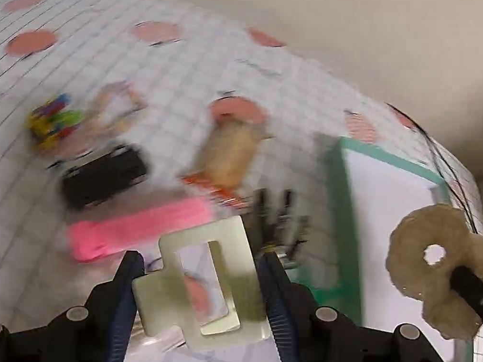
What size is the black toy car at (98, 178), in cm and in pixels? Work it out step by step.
True size ≈ 7.1 cm
Edge pixels: (63, 195), (142, 158)
Size in the image = √((142 − 63)² + (195 − 158)²) = 87 px
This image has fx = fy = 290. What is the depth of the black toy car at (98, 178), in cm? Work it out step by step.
Distance = focal length × true size / size in the image = 290 × 7.1 / 87 = 23.7 cm
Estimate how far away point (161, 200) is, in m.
0.256
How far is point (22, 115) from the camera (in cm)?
26.5
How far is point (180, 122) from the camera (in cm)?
30.5
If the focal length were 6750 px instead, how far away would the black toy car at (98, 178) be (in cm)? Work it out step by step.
Distance = focal length × true size / size in the image = 6750 × 7.1 / 87 = 550.9 cm
